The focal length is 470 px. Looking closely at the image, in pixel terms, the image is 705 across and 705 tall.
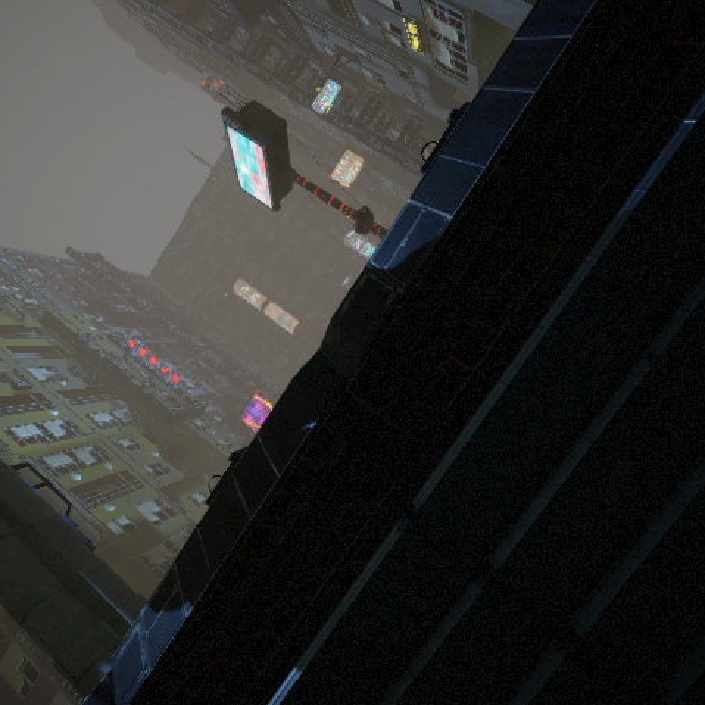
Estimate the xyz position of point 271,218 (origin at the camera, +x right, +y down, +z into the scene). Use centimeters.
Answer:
(-1181, -1976, 6963)

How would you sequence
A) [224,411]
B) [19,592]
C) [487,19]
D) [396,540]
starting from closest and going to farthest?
1. [396,540]
2. [19,592]
3. [487,19]
4. [224,411]

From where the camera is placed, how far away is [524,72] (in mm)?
5174

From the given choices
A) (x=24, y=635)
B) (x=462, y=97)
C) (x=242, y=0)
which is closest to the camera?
(x=24, y=635)

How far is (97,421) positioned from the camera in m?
36.7

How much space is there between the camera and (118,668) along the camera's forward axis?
23.2ft

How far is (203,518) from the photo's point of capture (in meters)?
6.81

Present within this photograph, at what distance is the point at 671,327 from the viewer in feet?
13.8

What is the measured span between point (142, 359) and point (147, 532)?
1971cm

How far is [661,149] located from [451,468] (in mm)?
3867

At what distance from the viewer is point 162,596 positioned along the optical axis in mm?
6880

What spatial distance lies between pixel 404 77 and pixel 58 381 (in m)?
33.5

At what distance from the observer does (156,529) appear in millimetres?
30394

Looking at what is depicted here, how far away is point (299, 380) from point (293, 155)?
6997cm

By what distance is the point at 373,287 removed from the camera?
5836 millimetres

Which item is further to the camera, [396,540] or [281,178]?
[281,178]

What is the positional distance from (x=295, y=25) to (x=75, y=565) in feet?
95.3

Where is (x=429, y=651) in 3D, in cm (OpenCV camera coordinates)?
(80, 307, 490)

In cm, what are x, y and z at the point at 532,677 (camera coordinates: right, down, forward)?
(178, 321, 465)

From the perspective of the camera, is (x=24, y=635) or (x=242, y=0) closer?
(x=24, y=635)

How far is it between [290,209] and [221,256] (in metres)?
13.9

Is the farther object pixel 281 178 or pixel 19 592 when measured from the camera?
pixel 281 178

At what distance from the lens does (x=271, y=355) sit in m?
70.6
